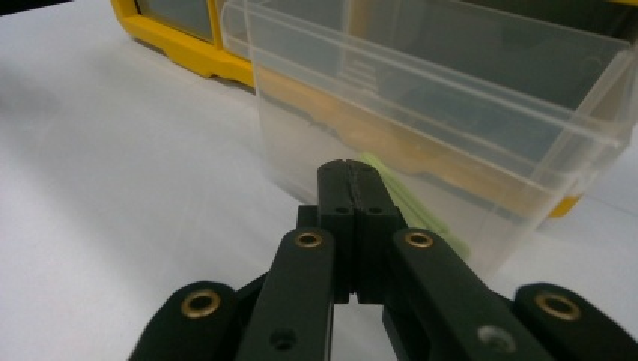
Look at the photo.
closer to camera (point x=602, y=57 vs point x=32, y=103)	point x=602, y=57
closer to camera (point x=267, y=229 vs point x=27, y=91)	point x=267, y=229
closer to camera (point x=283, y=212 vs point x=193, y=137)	point x=283, y=212
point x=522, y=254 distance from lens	166 mm
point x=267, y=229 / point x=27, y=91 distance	234 mm
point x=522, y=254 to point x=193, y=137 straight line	209 mm
